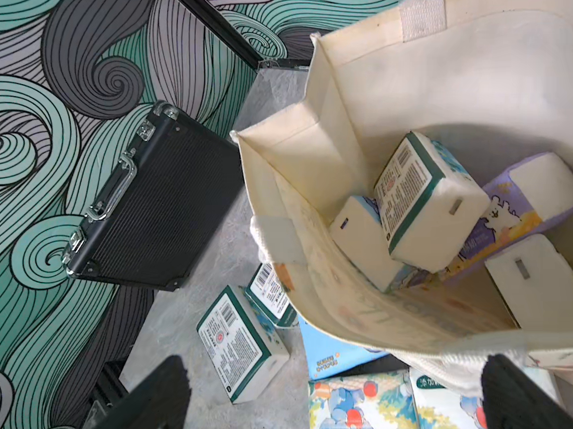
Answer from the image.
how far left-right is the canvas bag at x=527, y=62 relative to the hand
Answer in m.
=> Right: 0.176 metres
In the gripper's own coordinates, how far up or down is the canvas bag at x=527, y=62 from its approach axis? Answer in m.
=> Up: 0.041 metres
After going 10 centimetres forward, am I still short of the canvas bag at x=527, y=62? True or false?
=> True
